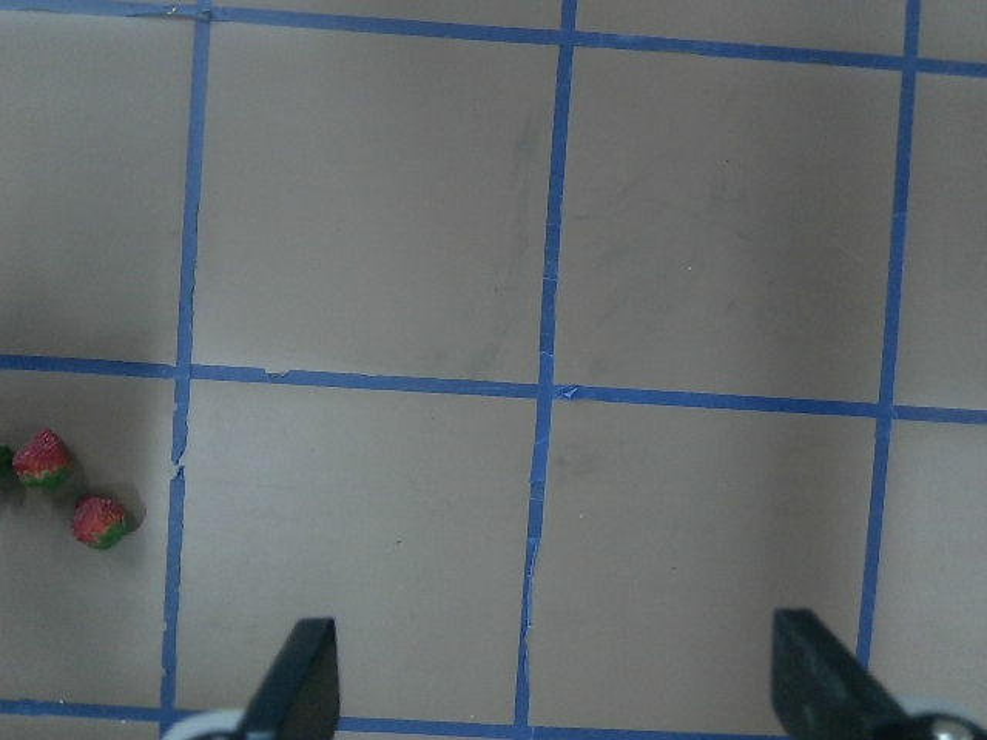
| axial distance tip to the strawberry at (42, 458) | 287 millimeters |
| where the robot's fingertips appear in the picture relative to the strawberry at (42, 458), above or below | below |
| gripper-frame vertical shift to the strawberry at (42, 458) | 27 millimeters down |
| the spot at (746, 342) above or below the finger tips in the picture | above |
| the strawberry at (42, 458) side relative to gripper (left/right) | left |
